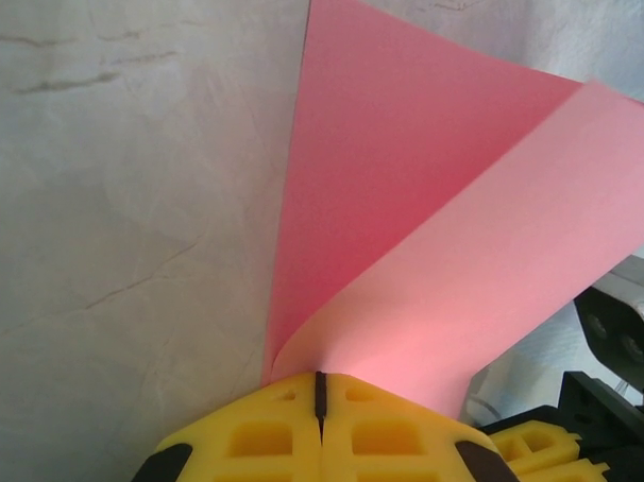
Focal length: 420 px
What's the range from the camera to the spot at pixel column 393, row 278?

9.5 centimetres

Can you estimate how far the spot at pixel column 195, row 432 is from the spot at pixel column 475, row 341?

9.9 centimetres

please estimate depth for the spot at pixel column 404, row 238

9.2 centimetres

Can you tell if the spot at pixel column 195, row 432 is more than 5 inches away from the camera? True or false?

False

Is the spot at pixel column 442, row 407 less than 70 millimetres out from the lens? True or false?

False

